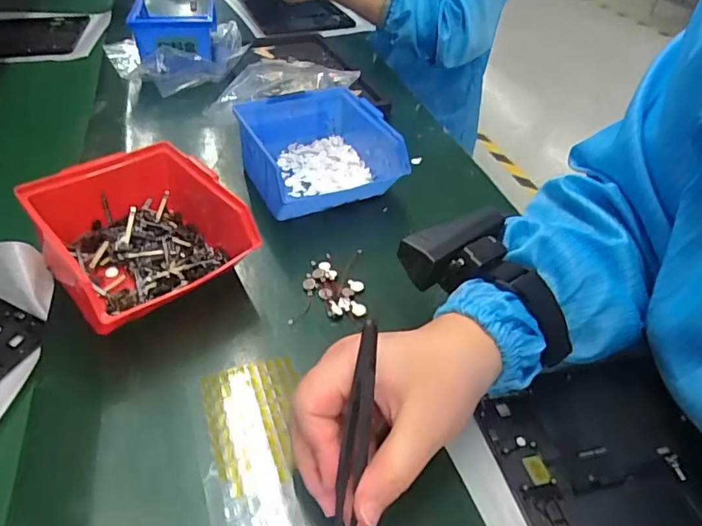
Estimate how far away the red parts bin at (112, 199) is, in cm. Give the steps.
Edges: (54, 279), (229, 189)
Physical span ≈ 14.5 cm
Apparent span = √((229 − 54)² + (279 − 189)²) = 197 px
Focal length ≈ 520 px
Distance = focal length × physical span ÷ apparent span = 520 × 14.5 ÷ 197 = 38.3 cm
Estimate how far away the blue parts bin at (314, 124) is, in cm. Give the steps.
Edges: (244, 171), (402, 135)
Physical span ≈ 15.1 cm
Apparent span = √((402 − 244)² + (171 − 135)²) = 162 px
Distance = focal length × physical span ÷ apparent span = 520 × 15.1 ÷ 162 = 48.5 cm
